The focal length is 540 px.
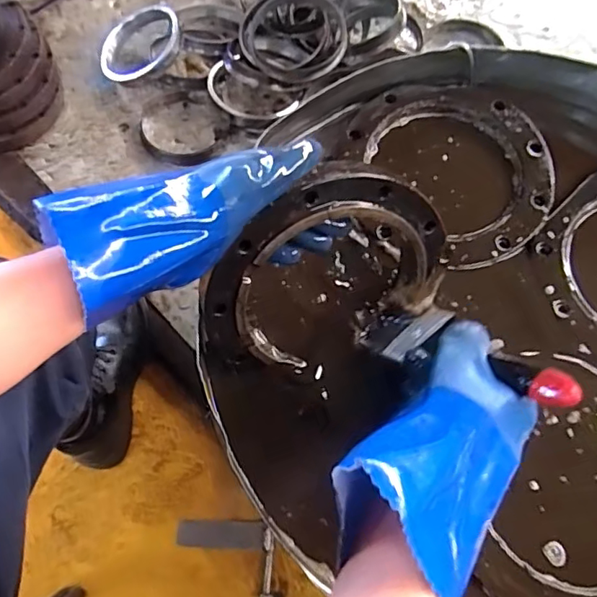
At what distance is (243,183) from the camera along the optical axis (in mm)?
368

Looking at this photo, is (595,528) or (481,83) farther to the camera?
(481,83)

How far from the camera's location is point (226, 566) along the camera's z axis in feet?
2.496

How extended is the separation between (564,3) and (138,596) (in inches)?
52.76

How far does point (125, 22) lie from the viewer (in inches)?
40.75

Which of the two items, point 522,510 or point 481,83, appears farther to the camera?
point 481,83

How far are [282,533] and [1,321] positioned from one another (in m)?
0.278

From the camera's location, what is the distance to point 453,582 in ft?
0.979

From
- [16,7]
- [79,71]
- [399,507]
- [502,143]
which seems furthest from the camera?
[79,71]

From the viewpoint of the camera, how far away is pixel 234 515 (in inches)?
30.66

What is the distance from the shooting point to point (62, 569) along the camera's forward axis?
2.460ft

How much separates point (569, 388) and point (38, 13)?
1.182 meters

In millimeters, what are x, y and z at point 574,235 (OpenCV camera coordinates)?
(278, -65, 568)

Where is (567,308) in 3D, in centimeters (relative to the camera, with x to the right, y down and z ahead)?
(25.9, 0.9, 54.5)

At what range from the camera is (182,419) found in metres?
0.824

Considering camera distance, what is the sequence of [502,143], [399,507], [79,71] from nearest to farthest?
[399,507]
[502,143]
[79,71]

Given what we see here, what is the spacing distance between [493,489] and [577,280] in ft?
0.949

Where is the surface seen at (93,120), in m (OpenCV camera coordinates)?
(-0.395, -0.343, 0.991)

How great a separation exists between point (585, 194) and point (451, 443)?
38.4 centimetres

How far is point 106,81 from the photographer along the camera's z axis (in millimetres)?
1006

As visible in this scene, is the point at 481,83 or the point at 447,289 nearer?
the point at 447,289

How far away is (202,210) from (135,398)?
546 millimetres

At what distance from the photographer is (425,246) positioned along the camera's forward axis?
486 mm
